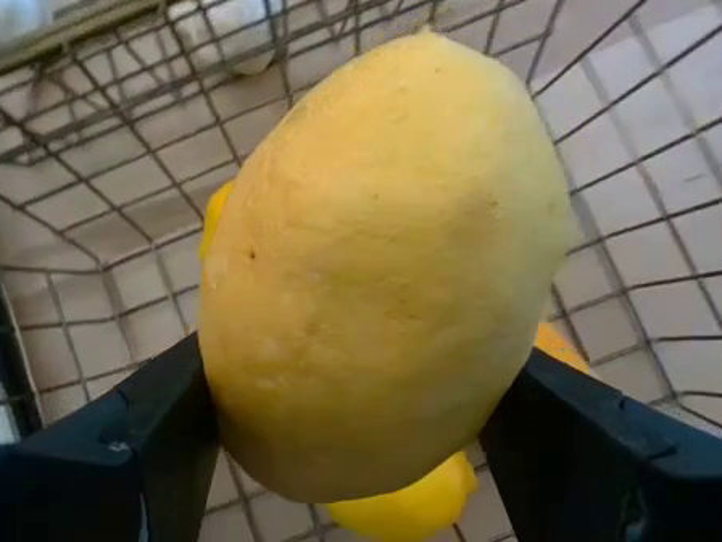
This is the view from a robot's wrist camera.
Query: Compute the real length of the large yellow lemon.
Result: Around 2.9 inches
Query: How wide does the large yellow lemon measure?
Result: Around 1.9 inches
